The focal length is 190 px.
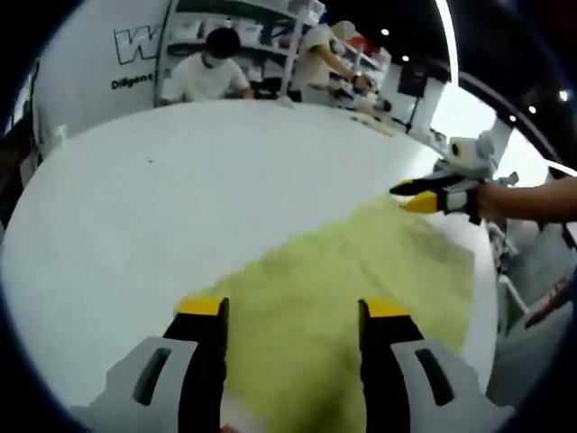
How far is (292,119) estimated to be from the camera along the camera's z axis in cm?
64.9

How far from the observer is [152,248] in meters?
0.15

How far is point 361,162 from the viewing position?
44.4cm

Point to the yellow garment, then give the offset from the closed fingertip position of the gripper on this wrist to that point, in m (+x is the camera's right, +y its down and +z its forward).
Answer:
(361, 271), offset (0.074, 0.006, 0.063)

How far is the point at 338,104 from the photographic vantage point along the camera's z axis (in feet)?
4.89

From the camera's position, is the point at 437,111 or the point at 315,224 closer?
the point at 315,224

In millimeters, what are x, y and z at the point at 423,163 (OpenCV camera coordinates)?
(605, -249, 715)

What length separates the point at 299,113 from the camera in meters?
0.81

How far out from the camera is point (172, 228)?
0.17 meters

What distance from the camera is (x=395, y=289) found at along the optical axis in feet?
0.58

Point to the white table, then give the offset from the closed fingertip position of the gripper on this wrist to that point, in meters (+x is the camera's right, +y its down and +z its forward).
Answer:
(161,198), offset (-0.165, -0.074, 0.078)

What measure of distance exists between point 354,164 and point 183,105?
2.495 feet

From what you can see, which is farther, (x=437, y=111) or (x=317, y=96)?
(x=437, y=111)

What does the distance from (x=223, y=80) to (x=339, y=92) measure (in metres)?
0.96

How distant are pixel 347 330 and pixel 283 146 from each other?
37.5cm

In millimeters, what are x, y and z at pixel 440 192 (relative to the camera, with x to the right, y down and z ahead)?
(208, -35, 210)

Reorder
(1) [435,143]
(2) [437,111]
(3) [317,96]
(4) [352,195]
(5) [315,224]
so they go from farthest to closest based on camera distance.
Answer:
(2) [437,111] → (1) [435,143] → (3) [317,96] → (4) [352,195] → (5) [315,224]

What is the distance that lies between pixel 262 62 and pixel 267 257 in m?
2.93

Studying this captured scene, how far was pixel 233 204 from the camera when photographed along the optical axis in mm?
224
